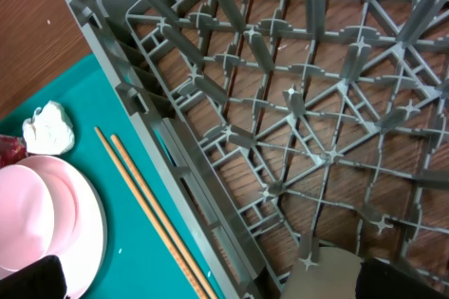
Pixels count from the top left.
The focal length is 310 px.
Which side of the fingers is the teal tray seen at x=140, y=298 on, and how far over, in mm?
Left: 78 mm
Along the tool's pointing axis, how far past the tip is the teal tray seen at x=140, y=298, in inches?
7.1 in
